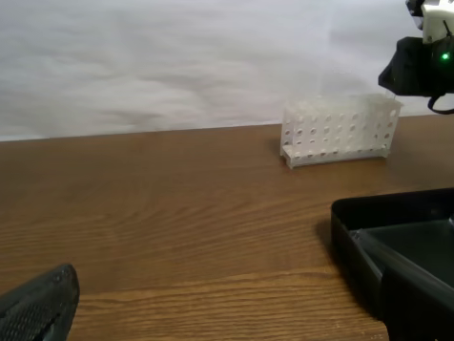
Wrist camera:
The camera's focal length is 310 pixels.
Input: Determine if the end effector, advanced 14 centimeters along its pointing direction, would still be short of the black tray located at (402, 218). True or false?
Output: True.
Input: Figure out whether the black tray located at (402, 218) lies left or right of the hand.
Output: Right.
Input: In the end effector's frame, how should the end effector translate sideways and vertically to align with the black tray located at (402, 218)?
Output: Right 19.6 centimeters, down 14.2 centimeters.
